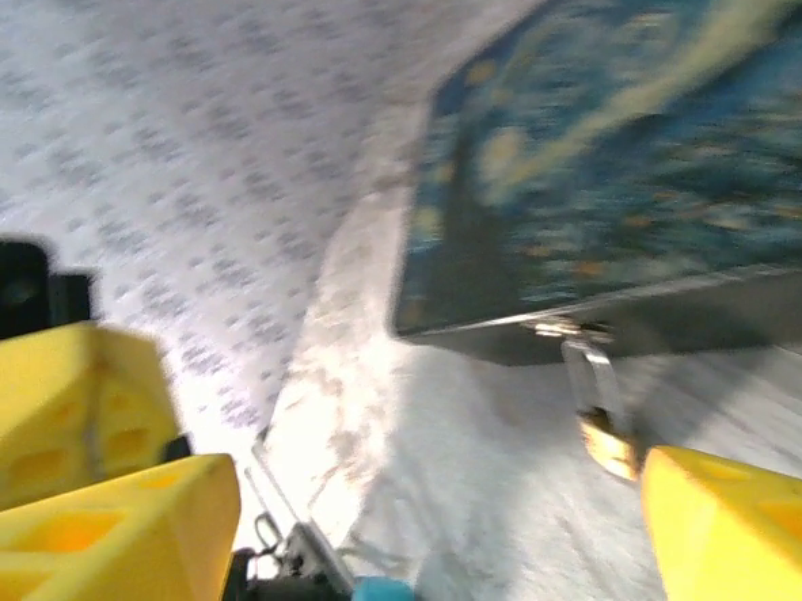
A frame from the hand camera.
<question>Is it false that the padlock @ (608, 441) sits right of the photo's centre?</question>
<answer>no</answer>
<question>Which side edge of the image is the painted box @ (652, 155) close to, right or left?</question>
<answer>right</answer>
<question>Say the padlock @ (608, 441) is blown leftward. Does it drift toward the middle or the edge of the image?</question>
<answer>the middle</answer>
